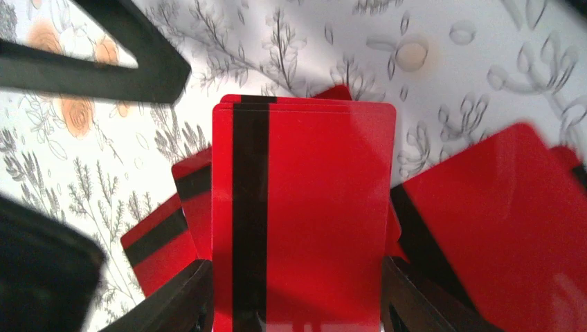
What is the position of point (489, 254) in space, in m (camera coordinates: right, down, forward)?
(0.055, 0.024, 0.084)

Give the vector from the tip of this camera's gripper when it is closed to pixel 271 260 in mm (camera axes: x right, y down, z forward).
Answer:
(-9, -5, -2)

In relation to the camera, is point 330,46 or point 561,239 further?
point 330,46

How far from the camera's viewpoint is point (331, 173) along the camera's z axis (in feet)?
0.296

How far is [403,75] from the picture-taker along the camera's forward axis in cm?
9.1

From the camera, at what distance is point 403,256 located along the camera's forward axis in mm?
94

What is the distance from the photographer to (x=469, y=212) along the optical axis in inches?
3.35

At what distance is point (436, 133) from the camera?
0.088 metres

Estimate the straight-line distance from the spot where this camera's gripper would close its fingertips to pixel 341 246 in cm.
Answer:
1.6

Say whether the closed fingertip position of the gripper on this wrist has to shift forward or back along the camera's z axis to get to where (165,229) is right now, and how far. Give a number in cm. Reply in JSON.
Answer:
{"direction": "forward", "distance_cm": 4.6}

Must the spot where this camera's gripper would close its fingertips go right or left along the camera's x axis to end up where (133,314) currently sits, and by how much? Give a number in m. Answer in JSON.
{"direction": "left", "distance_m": 0.035}

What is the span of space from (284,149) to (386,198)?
0.035m

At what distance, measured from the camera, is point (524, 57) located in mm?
78

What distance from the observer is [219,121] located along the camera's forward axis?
3.51 inches

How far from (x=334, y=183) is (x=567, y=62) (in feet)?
0.218

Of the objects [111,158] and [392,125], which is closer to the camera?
[392,125]

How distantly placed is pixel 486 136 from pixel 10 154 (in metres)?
0.274

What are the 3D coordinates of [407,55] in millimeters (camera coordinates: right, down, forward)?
(34, -34, 90)

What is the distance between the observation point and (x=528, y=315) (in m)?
0.081

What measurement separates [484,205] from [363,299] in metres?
0.046

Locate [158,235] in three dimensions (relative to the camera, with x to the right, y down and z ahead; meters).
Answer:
(-0.066, 0.032, 0.143)

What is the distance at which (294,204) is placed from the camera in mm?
92

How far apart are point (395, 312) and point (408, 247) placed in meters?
0.020

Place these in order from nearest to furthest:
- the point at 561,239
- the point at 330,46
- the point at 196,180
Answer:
the point at 561,239 → the point at 330,46 → the point at 196,180

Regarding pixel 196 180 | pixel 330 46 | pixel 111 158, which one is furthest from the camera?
pixel 111 158
